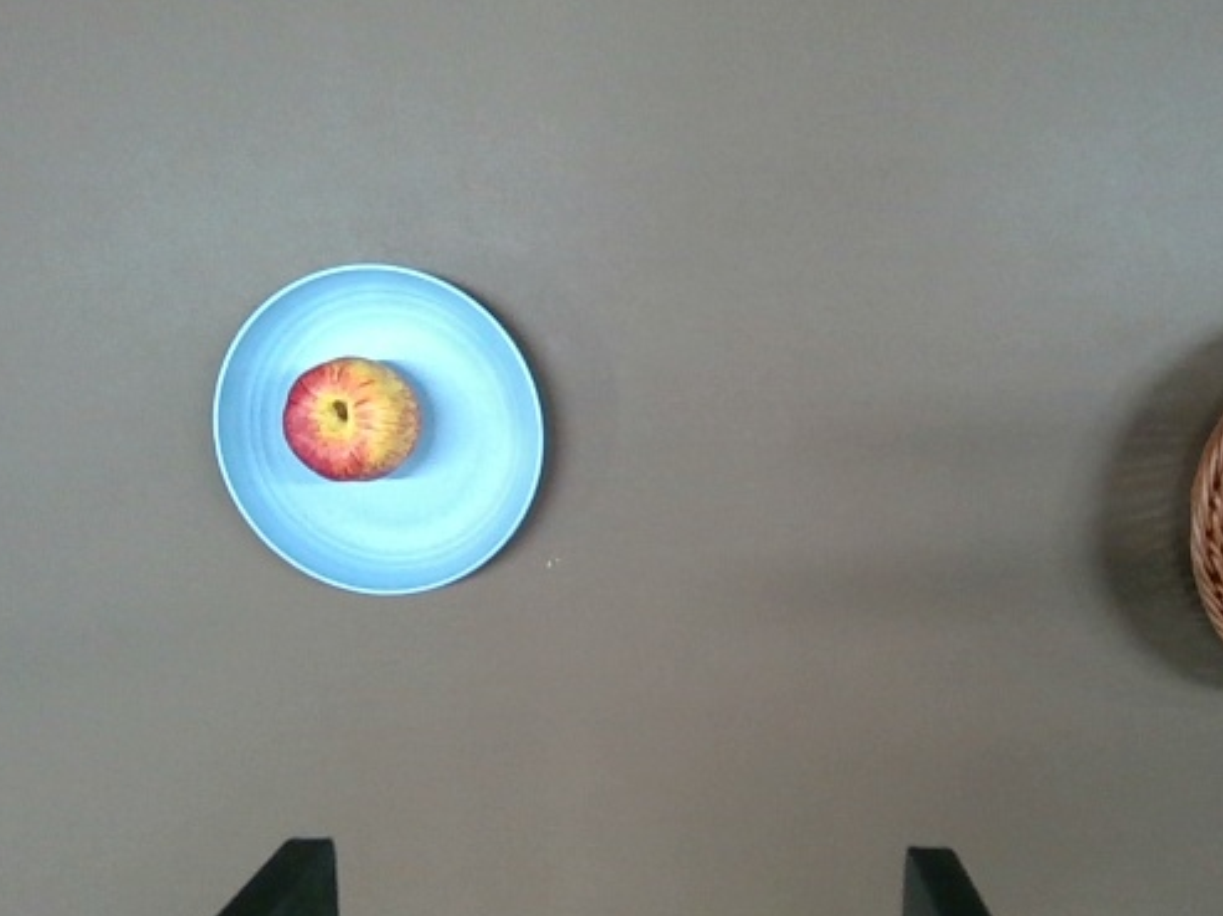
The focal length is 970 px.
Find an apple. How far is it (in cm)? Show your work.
Position in the image: (353, 415)
Edge pixels: (284, 419), (420, 419)
Apparent size = 420 - 284 = 136 px
Real size ≈ 7.4 cm
Depth = focal length × real size / apparent size = 970 × 7.4 / 136 = 52.8 cm
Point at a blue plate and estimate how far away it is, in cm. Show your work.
Position in the image: (413, 529)
Edge pixels: (214, 429), (542, 429)
Apparent size = 542 - 214 = 328 px
Real size ≈ 19.8 cm
Depth = focal length × real size / apparent size = 970 × 19.8 / 328 = 58.6 cm
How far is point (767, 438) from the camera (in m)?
0.604
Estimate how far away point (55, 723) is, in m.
0.643
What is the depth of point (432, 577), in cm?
59.9
